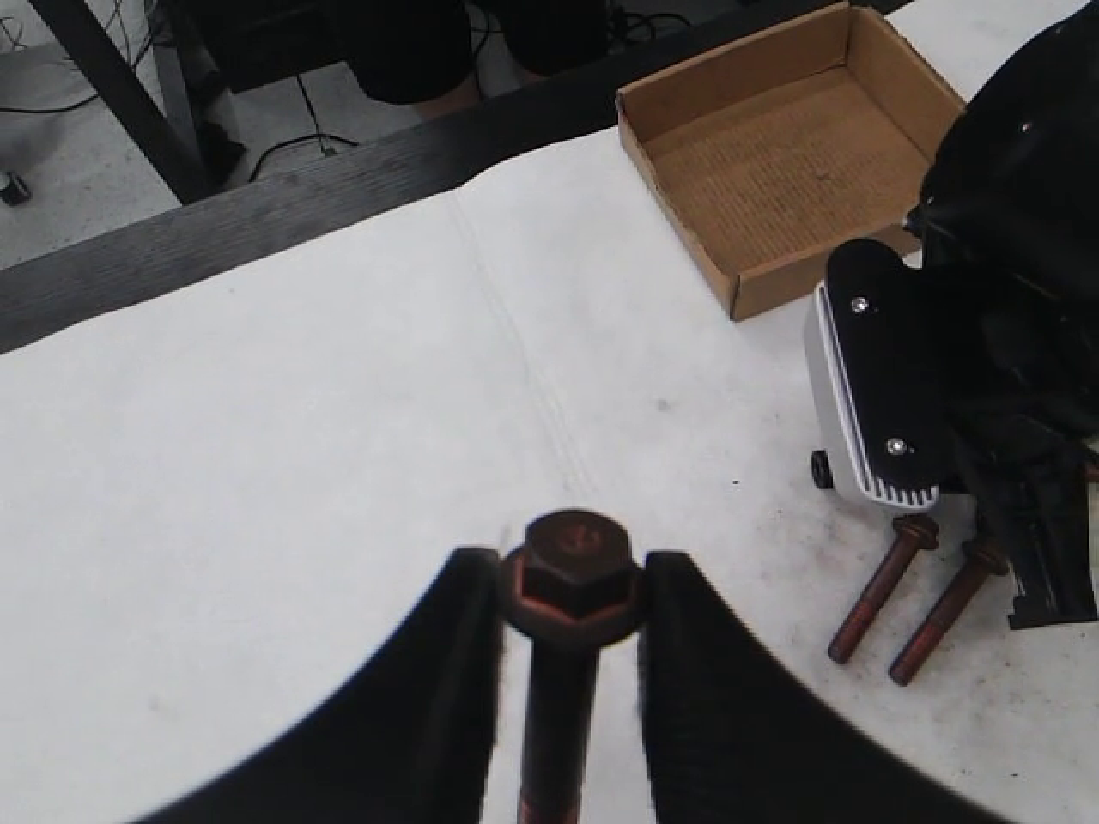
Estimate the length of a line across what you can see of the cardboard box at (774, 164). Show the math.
Actual size ~ 16.8 cm
Edges: (663, 211), (953, 91)
Size in the image = sqrt((953 - 663)**2 + (211 - 91)**2) = 314 px
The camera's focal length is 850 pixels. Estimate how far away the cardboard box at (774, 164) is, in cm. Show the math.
Distance from the camera = focal length * actual size / size in the image = 850 * 16.8 / 314 = 45.5 cm
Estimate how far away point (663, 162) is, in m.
0.509
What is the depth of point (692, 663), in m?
0.086
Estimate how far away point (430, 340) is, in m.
0.462
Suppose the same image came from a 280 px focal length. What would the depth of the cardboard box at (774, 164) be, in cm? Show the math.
Distance from the camera = focal length * actual size / size in the image = 280 * 16.8 / 314 = 15.0 cm
